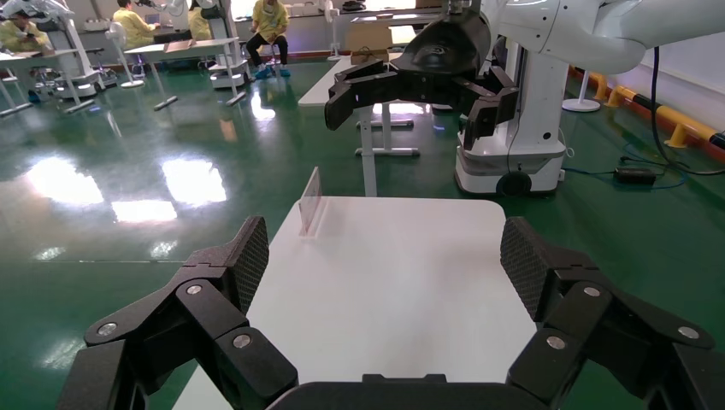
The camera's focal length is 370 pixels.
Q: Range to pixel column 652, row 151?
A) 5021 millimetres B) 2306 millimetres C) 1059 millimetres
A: B
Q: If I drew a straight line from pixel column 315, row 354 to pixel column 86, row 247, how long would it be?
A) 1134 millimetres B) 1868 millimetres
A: B
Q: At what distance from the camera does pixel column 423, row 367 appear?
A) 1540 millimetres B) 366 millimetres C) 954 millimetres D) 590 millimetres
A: D
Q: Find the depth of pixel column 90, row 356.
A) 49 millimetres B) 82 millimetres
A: B
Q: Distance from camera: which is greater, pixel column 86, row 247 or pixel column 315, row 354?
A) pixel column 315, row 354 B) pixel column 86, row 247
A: B
